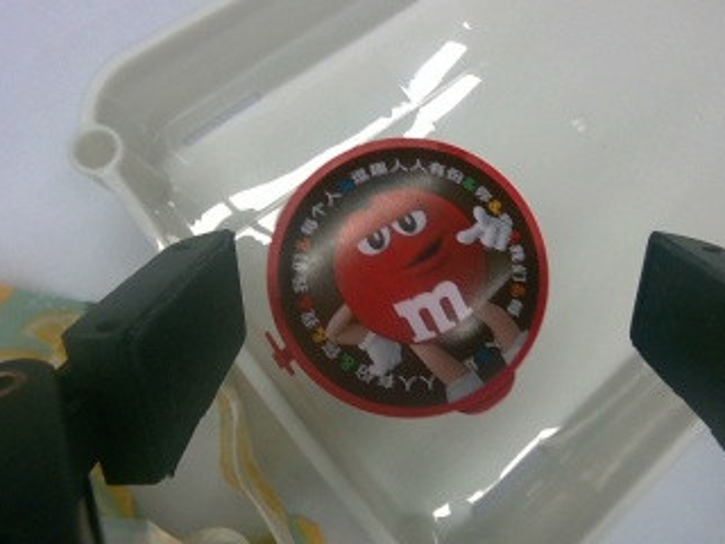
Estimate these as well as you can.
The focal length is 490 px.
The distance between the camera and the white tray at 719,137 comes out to 20.0 cm.
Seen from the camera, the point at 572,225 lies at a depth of 19.2 cm.
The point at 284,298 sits 11.0 cm from the camera.
